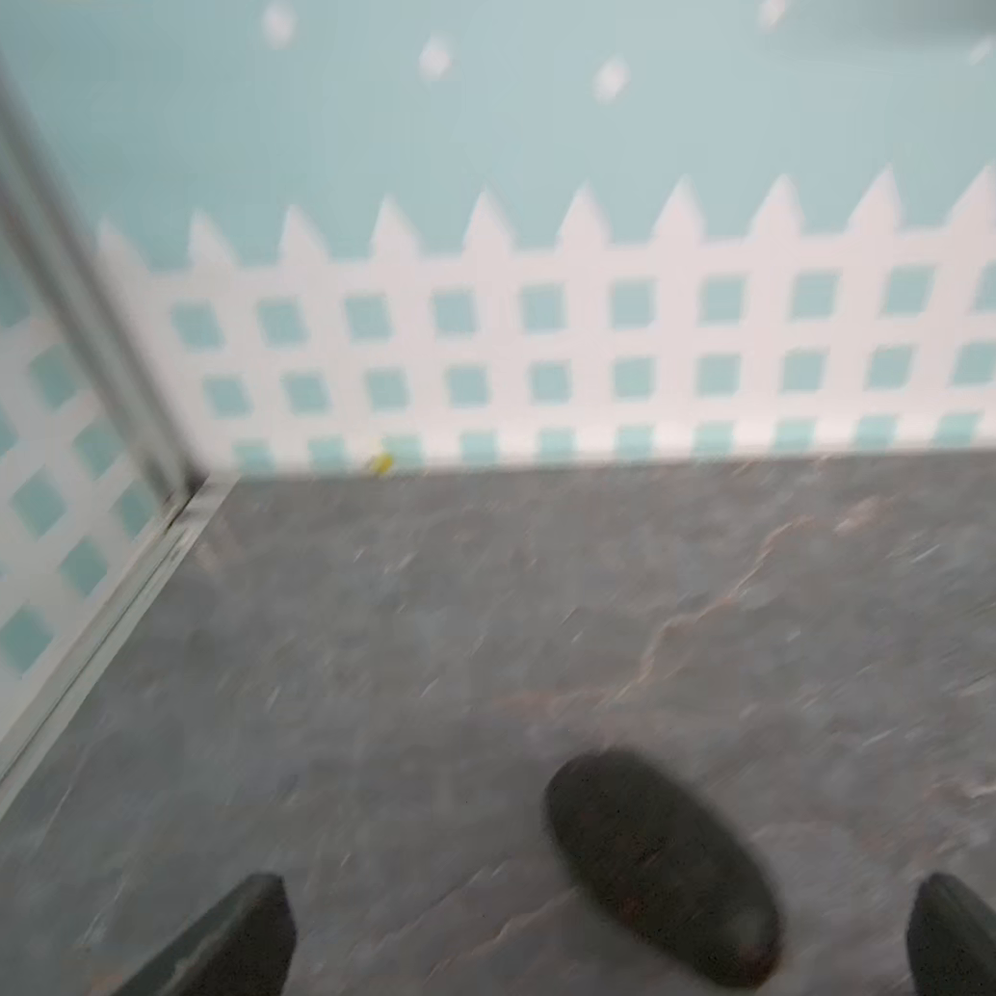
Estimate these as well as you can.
The sideways correction needed to align the end effector with the dark avocado at pixel x=661, y=870 is 2.4 cm to the right.
Ignoring sideways offset, the dark avocado at pixel x=661, y=870 is ahead of the fingertips along the gripper's axis by 8.3 cm.
